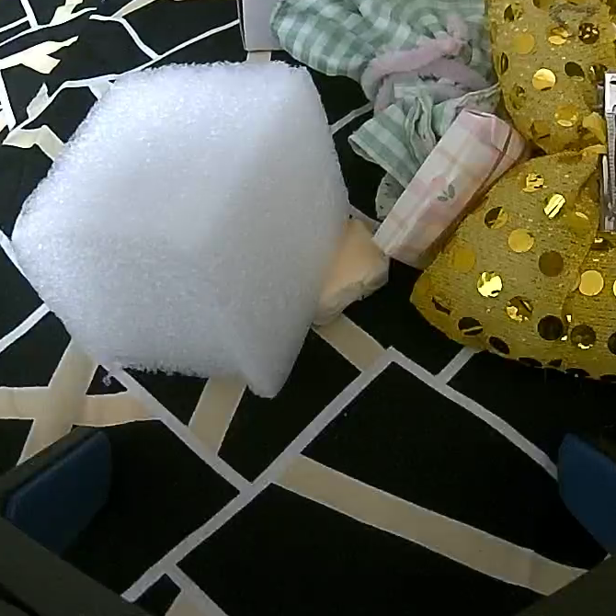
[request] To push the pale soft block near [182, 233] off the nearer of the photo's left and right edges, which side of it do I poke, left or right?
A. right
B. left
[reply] A. right
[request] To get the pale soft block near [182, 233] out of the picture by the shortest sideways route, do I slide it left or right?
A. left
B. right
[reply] A. left
